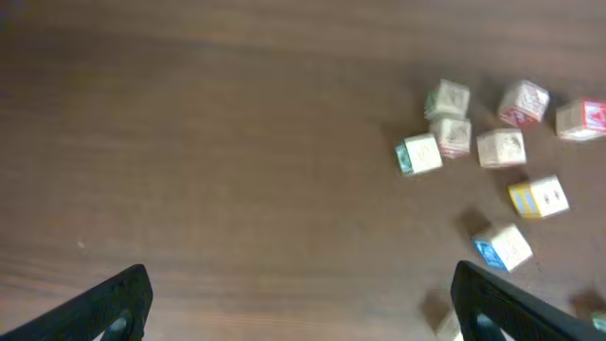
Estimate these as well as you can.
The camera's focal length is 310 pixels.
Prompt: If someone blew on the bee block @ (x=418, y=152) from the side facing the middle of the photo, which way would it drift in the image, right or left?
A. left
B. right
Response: B

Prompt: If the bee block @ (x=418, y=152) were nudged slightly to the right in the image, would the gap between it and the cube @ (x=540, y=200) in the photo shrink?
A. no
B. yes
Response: B

